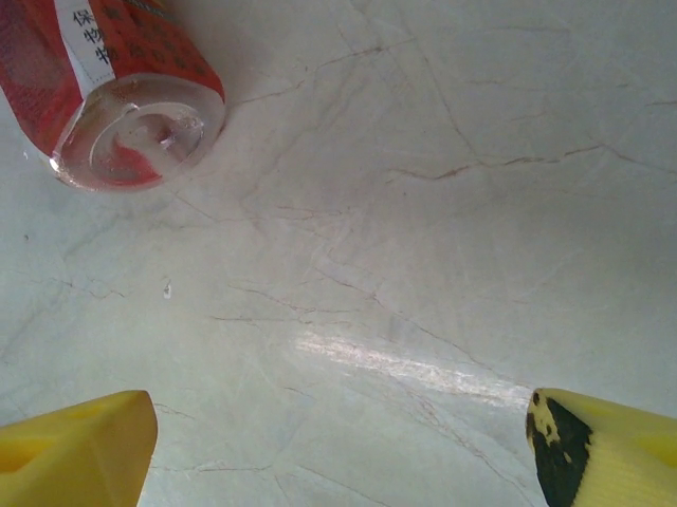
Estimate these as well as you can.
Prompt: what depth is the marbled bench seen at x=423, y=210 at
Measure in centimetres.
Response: 15.4 cm

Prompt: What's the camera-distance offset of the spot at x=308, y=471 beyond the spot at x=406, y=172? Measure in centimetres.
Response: 4.2 cm

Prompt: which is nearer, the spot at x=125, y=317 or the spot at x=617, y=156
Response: the spot at x=617, y=156

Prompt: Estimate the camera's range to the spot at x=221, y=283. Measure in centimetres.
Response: 20.5 cm

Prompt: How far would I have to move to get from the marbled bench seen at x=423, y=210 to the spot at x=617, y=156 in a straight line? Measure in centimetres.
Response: 6.2 cm

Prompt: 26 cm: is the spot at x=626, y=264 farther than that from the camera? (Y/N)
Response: N

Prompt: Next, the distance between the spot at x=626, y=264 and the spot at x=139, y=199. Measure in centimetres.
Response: 22.1 cm

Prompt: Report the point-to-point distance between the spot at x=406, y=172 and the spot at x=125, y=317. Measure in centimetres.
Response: 18.8 cm

